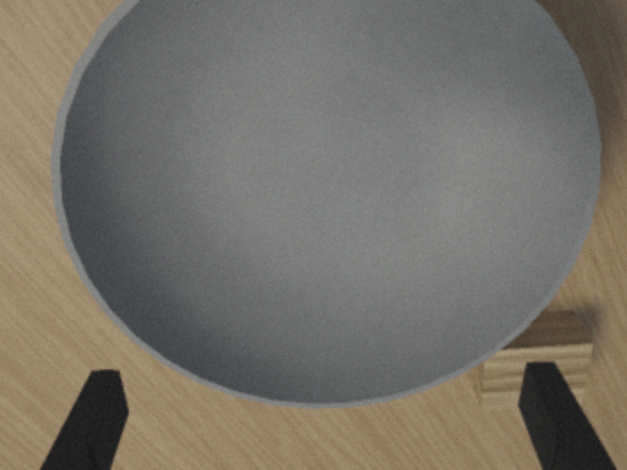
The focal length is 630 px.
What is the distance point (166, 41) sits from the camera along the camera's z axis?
0.209 meters

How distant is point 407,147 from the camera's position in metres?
0.251

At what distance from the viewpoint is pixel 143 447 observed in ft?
1.129

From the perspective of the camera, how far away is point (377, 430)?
34.0 centimetres

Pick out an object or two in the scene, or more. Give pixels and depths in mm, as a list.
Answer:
- block [534, 345]: 281 mm
- bowl [325, 163]: 254 mm

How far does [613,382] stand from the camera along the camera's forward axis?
325 mm
